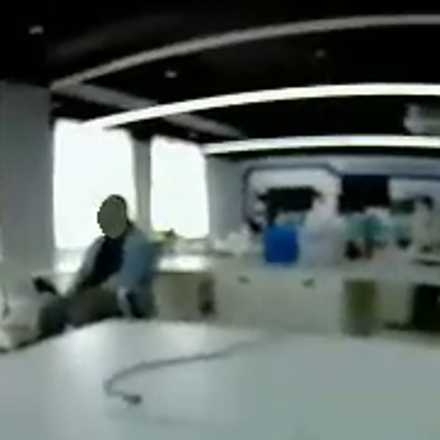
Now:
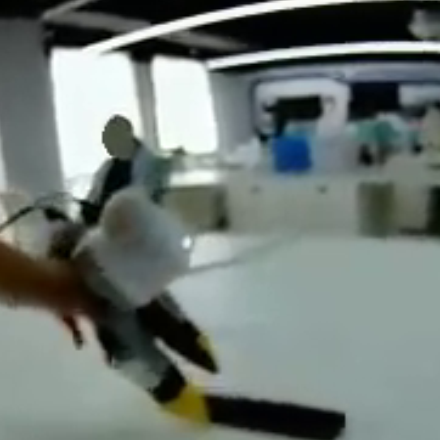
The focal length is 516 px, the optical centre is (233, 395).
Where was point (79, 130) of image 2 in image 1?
[75, 205]
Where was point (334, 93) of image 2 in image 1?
[325, 185]
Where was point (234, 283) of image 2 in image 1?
[217, 376]
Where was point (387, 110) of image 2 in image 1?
[376, 204]
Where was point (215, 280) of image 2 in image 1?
[198, 372]
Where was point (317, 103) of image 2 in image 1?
[308, 194]
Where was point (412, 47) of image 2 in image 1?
[404, 141]
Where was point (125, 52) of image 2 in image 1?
[126, 130]
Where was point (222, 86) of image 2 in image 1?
[217, 172]
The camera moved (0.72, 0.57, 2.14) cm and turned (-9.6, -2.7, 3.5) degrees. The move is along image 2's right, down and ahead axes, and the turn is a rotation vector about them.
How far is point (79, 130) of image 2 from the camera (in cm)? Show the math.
In image 1: (75, 205)
Lens distortion: too large to triangulate
Depth ≈ 458.5 cm
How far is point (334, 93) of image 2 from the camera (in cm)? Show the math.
In image 1: (325, 185)
Lens distortion: too large to triangulate
Depth ≈ 493.8 cm
